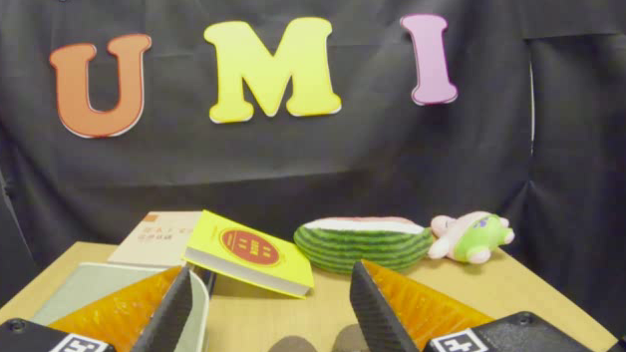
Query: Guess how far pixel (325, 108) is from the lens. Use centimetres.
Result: 83.9 cm from the camera.
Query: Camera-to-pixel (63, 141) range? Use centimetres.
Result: Depth: 72.7 cm.
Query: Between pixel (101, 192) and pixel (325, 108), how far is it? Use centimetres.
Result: Close to 70.0 cm.
